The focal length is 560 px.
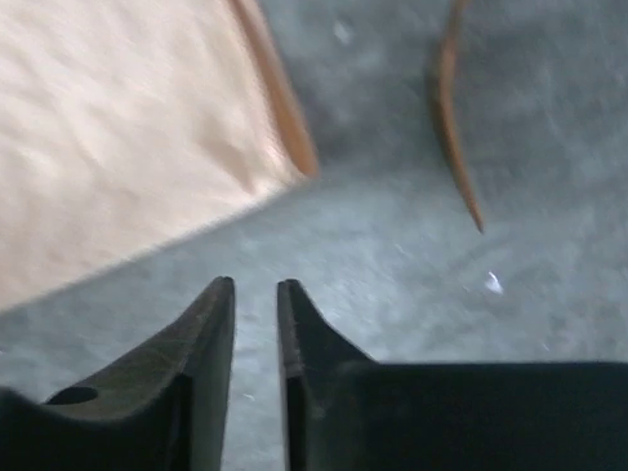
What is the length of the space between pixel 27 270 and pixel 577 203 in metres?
0.210

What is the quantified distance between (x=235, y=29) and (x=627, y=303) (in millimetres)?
149

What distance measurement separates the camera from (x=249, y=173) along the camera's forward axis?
0.192 meters

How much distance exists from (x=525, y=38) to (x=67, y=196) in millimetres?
170

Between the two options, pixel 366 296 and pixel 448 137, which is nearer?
pixel 448 137

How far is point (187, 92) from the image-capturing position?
0.615ft

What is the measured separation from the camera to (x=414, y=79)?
0.557ft

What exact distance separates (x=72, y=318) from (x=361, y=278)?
0.127m

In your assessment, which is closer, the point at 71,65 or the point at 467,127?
the point at 467,127

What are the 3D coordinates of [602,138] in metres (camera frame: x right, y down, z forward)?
(0.082, -0.028, 0.164)

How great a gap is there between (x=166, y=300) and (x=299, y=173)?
0.077 m

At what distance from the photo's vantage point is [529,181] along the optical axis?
172 mm

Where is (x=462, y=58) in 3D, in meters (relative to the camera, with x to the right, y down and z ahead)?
(0.043, -0.052, 0.165)

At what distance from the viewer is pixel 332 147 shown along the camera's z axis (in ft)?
0.599

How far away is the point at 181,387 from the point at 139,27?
147mm

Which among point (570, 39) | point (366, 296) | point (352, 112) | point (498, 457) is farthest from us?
point (366, 296)

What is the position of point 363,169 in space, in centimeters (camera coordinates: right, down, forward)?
(1.6, -2.1, 18.3)

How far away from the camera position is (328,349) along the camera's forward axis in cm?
9.3

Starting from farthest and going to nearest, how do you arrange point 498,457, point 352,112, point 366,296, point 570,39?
point 366,296 > point 352,112 > point 570,39 > point 498,457

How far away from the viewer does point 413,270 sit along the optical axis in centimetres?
19.1

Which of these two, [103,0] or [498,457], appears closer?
[498,457]

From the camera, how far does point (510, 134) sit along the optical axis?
169mm

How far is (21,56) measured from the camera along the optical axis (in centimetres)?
19.7
